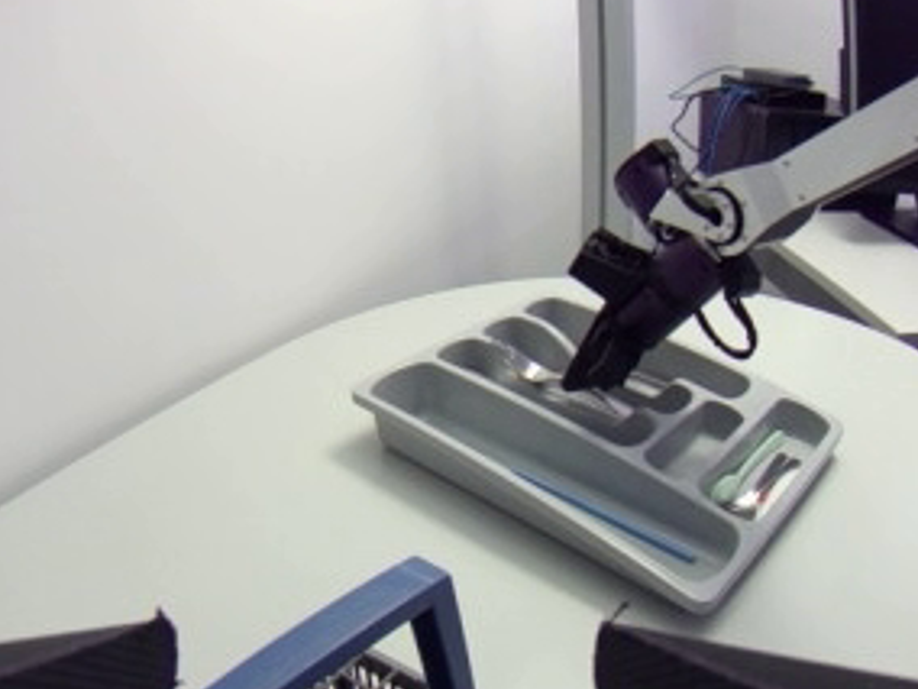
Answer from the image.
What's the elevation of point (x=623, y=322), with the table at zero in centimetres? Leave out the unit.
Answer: 12.4
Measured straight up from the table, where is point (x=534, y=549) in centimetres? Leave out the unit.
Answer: 0.0
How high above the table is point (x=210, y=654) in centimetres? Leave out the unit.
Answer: 0.0
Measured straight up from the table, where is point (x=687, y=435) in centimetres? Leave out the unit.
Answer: 2.8
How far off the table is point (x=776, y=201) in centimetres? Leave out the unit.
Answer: 24.4
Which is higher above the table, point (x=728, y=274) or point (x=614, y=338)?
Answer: point (x=728, y=274)
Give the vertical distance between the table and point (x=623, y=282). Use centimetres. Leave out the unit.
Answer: 15.9
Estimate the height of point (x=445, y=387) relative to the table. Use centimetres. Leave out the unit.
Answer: 4.1
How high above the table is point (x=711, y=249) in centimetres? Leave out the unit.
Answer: 19.7
